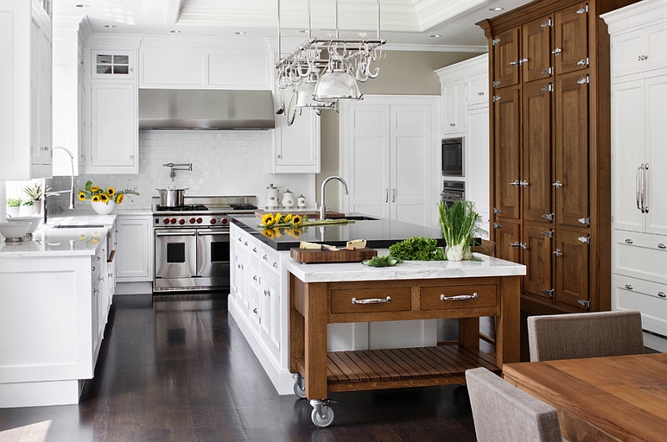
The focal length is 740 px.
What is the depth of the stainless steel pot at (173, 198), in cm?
832.0
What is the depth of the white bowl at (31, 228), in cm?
496.9
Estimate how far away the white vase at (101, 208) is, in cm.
768.8
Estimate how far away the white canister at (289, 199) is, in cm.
869.5
